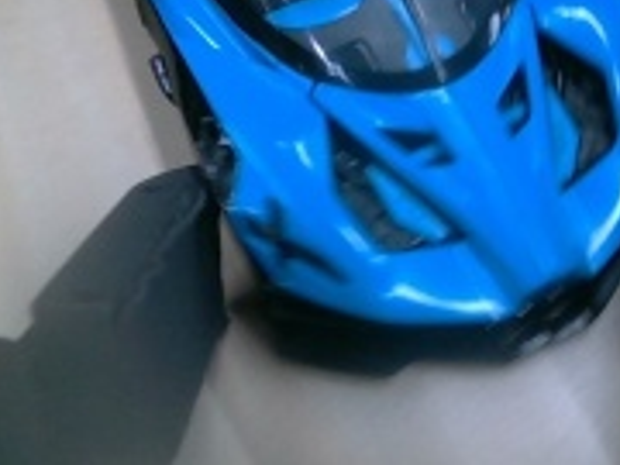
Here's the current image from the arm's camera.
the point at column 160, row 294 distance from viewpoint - 8 cm
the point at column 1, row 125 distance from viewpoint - 13 cm
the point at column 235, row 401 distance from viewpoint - 11 cm
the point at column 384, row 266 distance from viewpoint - 9 cm
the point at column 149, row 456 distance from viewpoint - 8 cm
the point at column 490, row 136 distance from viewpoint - 9 cm
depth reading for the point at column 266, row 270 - 8 cm
